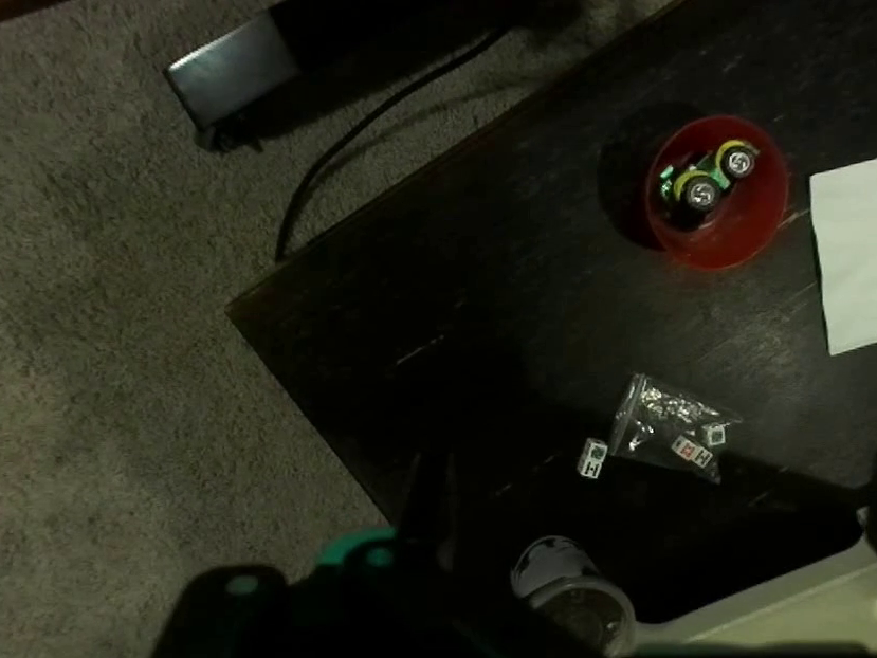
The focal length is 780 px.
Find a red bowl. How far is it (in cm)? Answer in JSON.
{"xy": [711, 247], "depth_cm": 66.9}
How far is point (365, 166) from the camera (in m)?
1.041
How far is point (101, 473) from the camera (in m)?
1.086
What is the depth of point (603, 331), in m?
0.684
